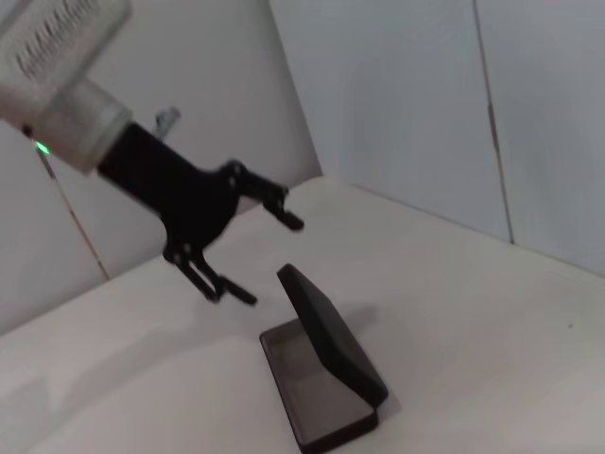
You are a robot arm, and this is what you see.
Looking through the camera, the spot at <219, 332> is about 0.643 metres away.
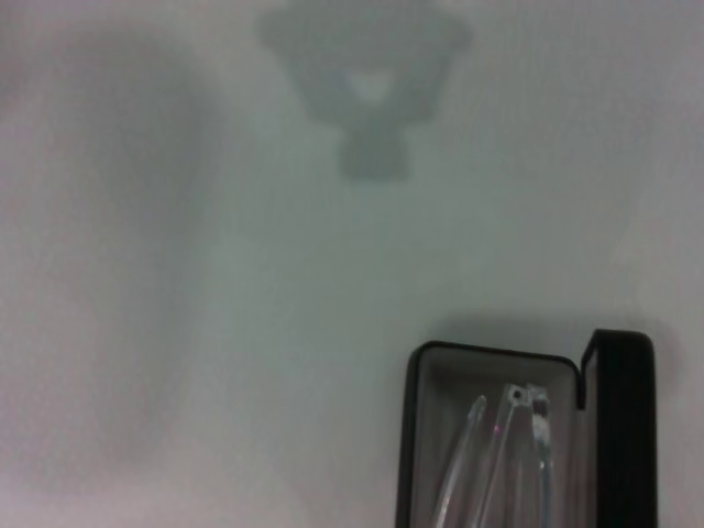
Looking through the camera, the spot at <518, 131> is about 0.283 metres away.
